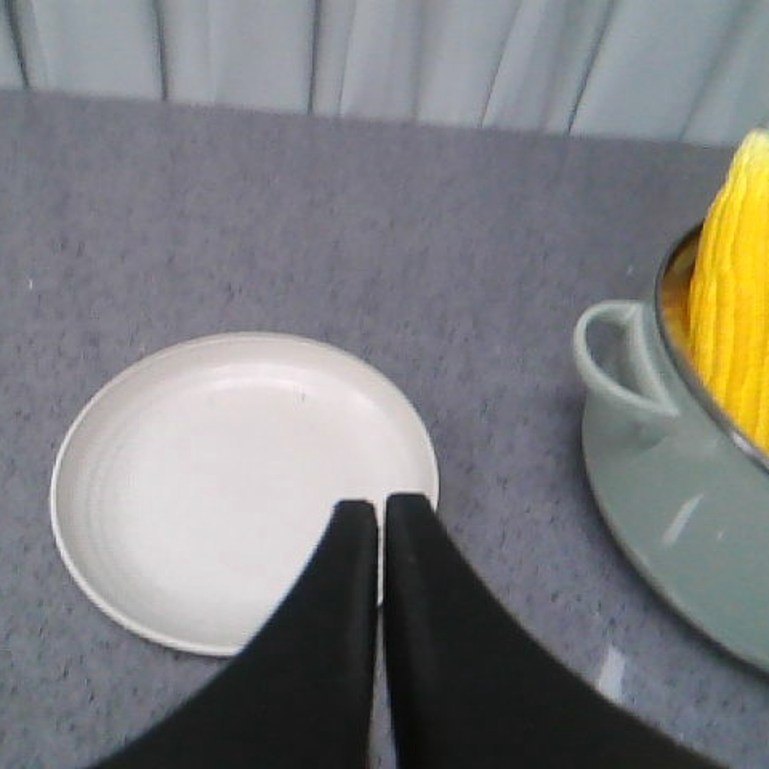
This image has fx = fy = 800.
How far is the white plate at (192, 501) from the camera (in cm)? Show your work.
True size: about 19.6 cm
Edges: (79, 585), (372, 368)
Size in pixels = sqrt((372 - 79)^2 + (585 - 368)^2) = 365 px
Depth = focal length * true size / size in pixels = 800 * 19.6 / 365 = 43.0 cm
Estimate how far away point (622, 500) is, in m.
0.40
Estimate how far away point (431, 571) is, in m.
0.09
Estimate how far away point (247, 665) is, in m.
0.08
